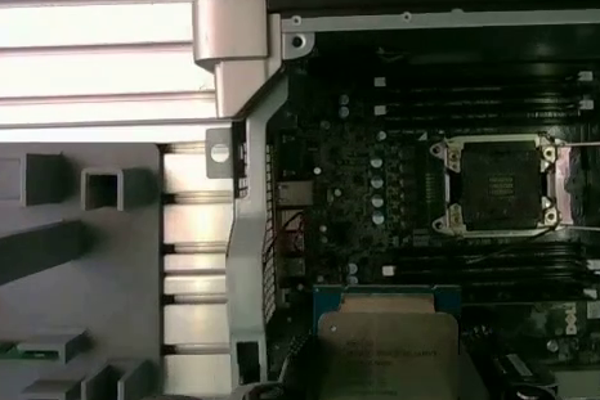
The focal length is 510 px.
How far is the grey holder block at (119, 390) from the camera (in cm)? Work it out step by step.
Physical size ≈ 5.1 cm
Opposite edges: (81, 390), (153, 390)
Apparent size = 153 − 81 = 72 px
Distance = focal length × physical size ÷ apparent size = 510 × 5.1 ÷ 72 = 36.1 cm
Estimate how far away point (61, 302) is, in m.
0.394
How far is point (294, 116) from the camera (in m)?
0.371
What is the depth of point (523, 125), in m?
0.377
